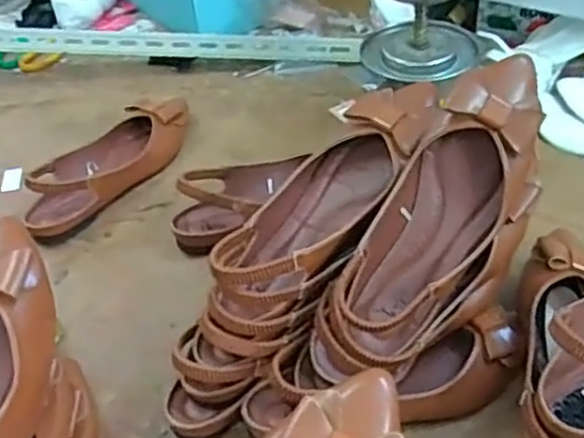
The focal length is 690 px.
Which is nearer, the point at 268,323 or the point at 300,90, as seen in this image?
the point at 268,323

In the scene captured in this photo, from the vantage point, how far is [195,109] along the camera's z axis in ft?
3.110

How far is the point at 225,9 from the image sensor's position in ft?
3.387

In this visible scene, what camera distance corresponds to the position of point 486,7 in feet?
3.310

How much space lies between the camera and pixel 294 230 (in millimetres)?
595

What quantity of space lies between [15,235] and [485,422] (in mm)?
403

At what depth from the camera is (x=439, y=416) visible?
55.5cm

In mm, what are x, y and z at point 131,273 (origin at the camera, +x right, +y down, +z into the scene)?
(-169, 56, 735)

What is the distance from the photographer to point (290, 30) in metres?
1.069

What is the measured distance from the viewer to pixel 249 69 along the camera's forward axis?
3.298 feet

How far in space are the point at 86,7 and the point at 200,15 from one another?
0.740 feet

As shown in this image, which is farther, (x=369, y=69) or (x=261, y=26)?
(x=261, y=26)

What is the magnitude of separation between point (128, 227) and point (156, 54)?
322 millimetres

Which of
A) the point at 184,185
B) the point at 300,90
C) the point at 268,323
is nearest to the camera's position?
the point at 268,323

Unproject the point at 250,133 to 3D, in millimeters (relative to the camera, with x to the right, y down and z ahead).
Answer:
(-54, -111, 894)

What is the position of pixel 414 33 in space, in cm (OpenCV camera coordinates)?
(14.2, -21.7, 78.5)

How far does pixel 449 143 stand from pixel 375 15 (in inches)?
20.48

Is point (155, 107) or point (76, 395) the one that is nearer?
point (76, 395)

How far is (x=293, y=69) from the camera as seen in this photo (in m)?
0.992

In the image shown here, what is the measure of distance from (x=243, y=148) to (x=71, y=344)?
1.062ft

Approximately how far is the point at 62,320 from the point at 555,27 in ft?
2.406

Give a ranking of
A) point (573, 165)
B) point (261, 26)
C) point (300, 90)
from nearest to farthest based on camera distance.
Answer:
point (573, 165) < point (300, 90) < point (261, 26)

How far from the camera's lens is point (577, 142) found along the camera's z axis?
850mm
